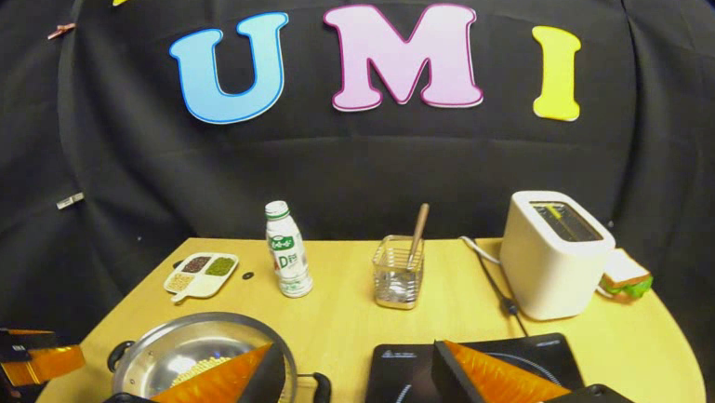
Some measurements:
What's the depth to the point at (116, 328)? 0.414 meters
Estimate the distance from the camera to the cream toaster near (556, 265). 0.353 meters
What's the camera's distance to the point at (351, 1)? 0.605 meters
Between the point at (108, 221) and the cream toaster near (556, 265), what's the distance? 1.165 meters
